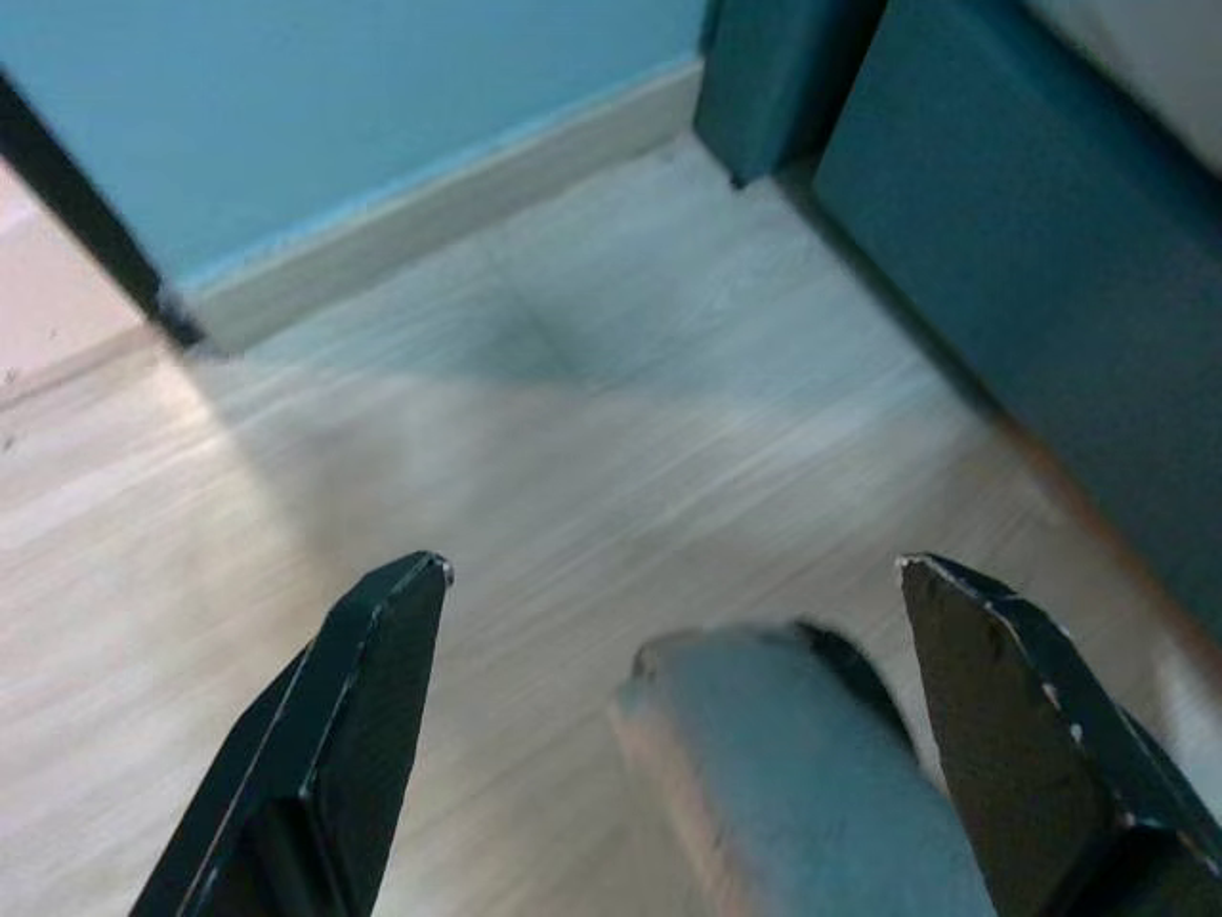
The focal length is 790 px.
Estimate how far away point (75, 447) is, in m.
0.521
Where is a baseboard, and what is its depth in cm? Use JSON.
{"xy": [440, 203], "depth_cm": 58.6}
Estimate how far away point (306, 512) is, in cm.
51.6
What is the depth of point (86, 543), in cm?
49.7
